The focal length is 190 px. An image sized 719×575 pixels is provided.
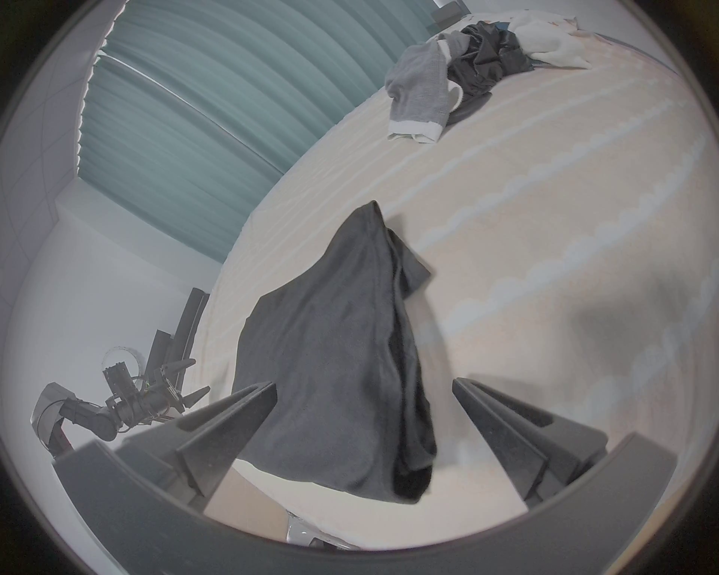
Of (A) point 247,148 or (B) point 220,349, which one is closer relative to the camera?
(B) point 220,349

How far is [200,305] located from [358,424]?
265.4cm

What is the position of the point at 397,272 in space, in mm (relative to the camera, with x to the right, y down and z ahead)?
(30, -12, 148)

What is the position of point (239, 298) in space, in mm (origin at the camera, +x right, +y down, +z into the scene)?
(-335, 29, 490)

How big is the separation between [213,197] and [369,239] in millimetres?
2149

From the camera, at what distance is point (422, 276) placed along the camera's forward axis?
0.142 metres

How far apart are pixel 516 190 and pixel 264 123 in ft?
5.622

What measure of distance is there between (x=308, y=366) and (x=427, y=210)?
0.183 m

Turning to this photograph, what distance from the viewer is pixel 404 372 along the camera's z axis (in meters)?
0.116

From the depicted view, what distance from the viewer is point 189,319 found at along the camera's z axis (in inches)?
70.46

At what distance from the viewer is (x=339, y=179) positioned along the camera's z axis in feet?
1.202

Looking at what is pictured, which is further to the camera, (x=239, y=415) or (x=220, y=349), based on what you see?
(x=220, y=349)

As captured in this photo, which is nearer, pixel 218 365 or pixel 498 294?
pixel 498 294

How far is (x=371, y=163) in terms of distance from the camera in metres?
0.307

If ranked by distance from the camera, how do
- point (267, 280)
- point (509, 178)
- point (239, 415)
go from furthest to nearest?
point (267, 280) → point (509, 178) → point (239, 415)

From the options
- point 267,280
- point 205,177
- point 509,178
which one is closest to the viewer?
point 509,178

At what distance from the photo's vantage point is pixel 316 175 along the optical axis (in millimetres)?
511

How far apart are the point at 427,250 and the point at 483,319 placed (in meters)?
0.074

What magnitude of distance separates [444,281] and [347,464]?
0.475ft

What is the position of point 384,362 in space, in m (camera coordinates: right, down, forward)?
(0.017, 0.049, 0.123)

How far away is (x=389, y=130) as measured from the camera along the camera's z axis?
0.973 ft

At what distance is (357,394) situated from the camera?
0.122m

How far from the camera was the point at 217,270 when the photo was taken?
2229 millimetres
